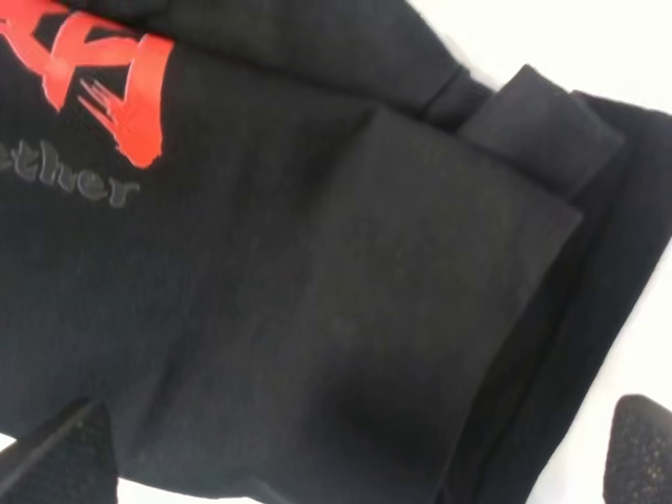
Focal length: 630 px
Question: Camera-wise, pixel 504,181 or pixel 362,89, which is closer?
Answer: Pixel 504,181.

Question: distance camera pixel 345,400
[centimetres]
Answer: 16.4 centimeters.

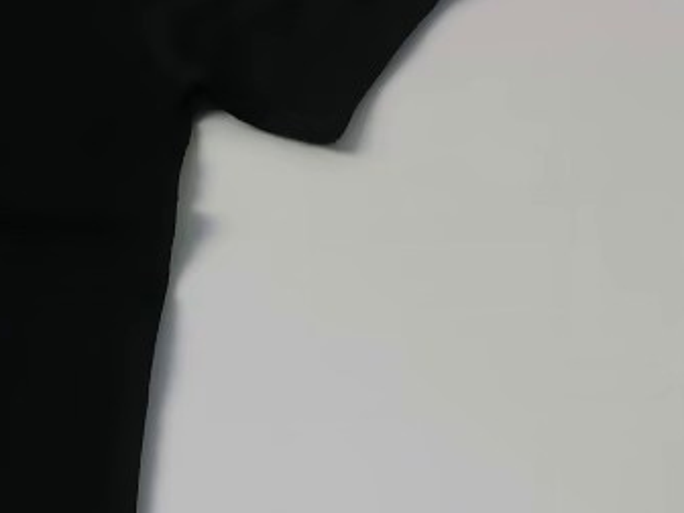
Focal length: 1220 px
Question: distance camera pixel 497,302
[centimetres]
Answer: 46.2 centimeters.

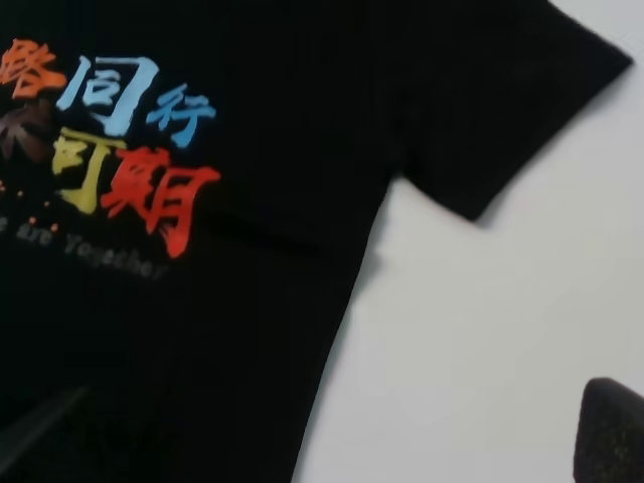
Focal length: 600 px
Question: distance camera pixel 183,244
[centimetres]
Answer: 38.8 centimeters.

